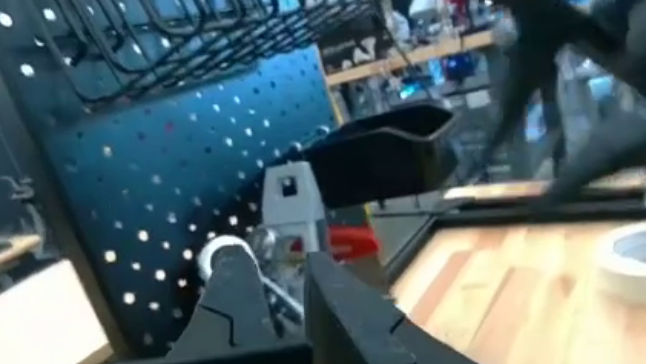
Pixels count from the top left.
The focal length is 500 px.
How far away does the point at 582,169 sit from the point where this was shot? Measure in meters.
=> 0.280 meters or so.
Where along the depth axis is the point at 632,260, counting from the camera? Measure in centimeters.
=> 55.2 centimeters from the camera.
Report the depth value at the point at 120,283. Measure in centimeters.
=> Maybe 25.6 centimeters.
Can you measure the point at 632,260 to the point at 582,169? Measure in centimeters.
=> Close to 34.1 centimeters.
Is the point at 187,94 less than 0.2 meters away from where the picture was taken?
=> no
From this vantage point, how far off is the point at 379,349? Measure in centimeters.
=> Close to 6.5 centimeters.
